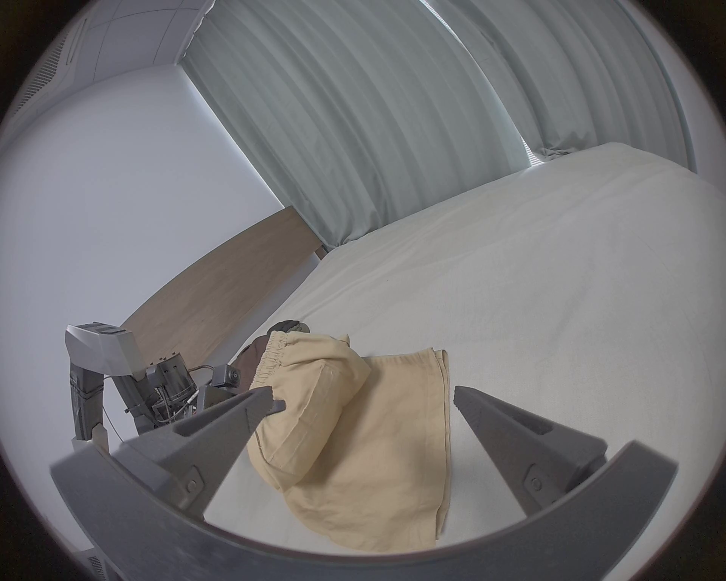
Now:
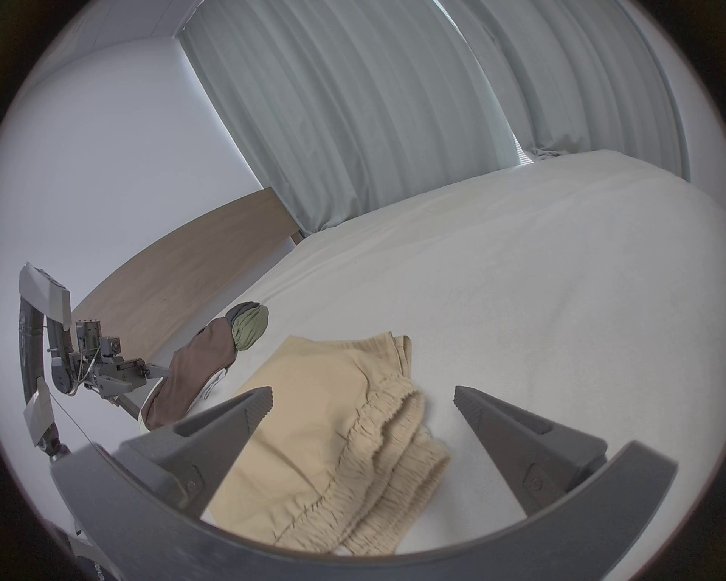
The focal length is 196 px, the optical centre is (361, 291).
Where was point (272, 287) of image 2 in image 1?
[308, 305]
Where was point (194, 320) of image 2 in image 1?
[231, 337]
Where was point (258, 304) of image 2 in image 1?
[298, 322]
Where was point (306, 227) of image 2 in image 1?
[329, 241]
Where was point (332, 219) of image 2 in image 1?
[354, 232]
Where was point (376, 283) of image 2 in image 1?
[410, 302]
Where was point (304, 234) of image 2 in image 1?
[327, 248]
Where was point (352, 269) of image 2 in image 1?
[385, 287]
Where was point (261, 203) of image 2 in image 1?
[284, 222]
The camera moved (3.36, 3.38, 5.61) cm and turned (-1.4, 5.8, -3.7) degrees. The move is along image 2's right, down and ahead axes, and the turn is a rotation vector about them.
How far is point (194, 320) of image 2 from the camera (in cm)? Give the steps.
Match in image 1: (231, 337)
Lens distortion: too large to triangulate
Depth ≈ 75.5 cm
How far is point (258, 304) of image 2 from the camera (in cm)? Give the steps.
Match in image 1: (298, 322)
Lens distortion: too large to triangulate
Depth ≈ 55.0 cm
